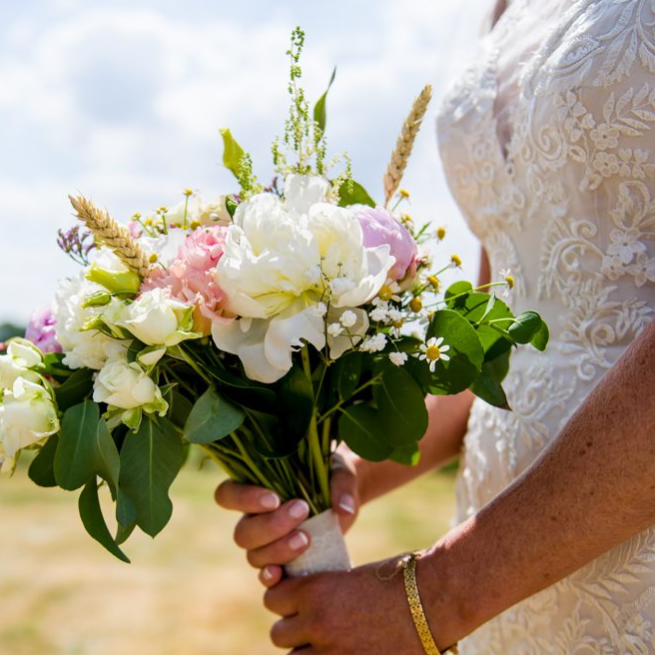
Seen from the camera, the surface at (531,188) lies at a depth of 0.59 m.
The distance between the lens and the bridal bouquet is 0.52 m.
The wheat stalk @ (404,145) is at a depth of 0.55 m.
From the lens, the surface at (274,429) is about 0.58 m away.
